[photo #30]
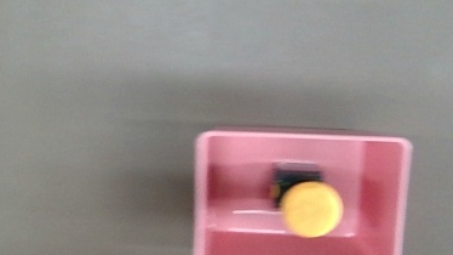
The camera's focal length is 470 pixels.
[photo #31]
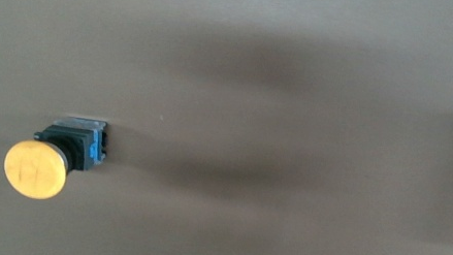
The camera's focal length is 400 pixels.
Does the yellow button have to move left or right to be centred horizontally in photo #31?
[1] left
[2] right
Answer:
[2] right
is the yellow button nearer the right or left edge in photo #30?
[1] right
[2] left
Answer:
[1] right
